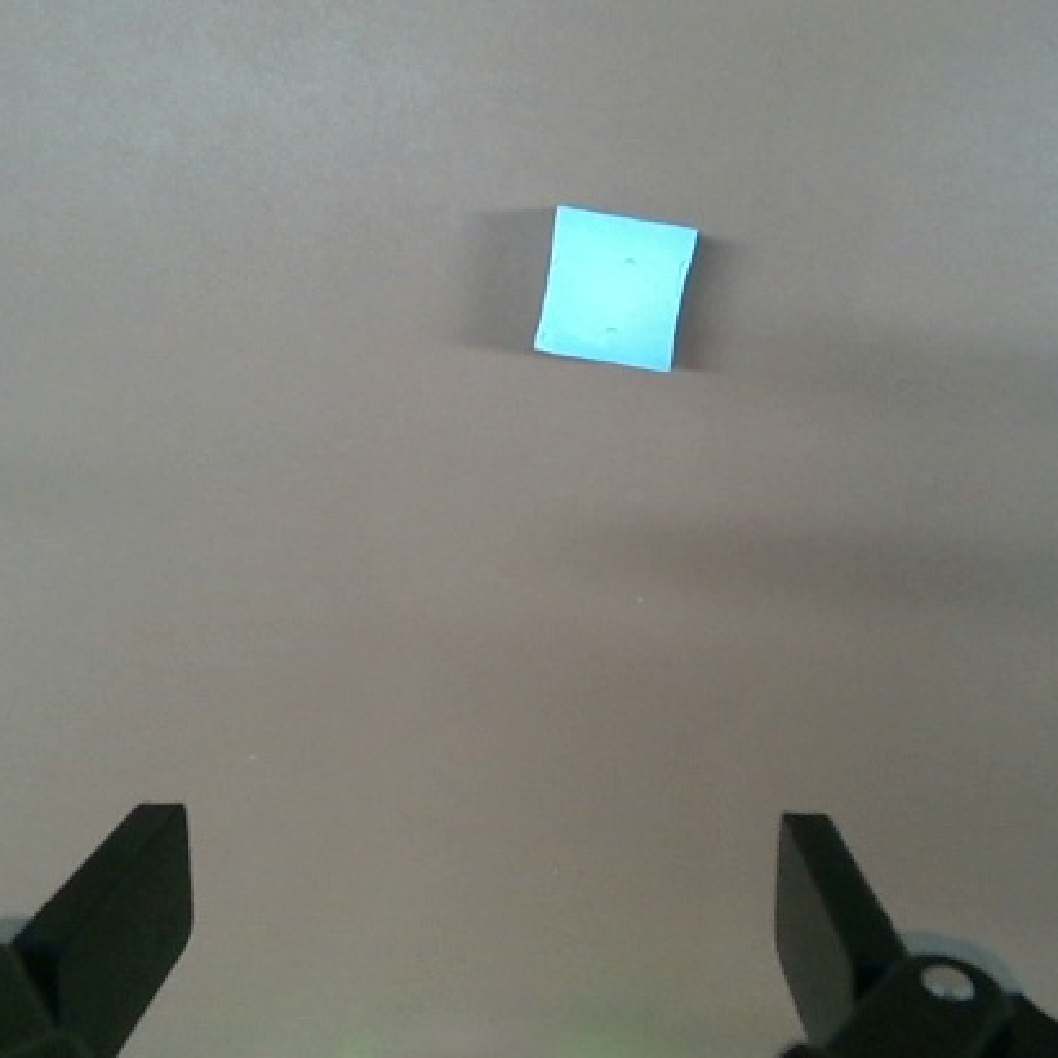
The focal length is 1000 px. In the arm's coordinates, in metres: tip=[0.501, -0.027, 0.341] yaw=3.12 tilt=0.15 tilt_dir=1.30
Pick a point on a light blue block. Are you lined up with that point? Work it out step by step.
Light blue block: at (615, 287)
Where the gripper would land: (552, 452)
Error right in the picture ≈ 0.030 m
Error up in the picture ≈ 0.084 m
Picture right, in the arm's axes = (cos(yaw), sin(yaw)) = (cos(3.12), sin(3.12)) = (-1.000, 0.022)
Picture up, in the arm's axes = (-sin(yaw), cos(yaw)) = (-0.022, -1.000)
Move = error right × picture right + error up × picture up = 0.030 × (-1.000, 0.022) + 0.084 × (-0.022, -1.000) = (-0.032, -0.083) m
Goal = tip + move = (0.501, -0.027) + (-0.032, -0.083) = (0.469, -0.110) m
Distance to move = √((-0.032)² + (-0.083)²) = 0.089 m
Lined up (within 0.02 m)? 0.089 ≥ 0.02, so no
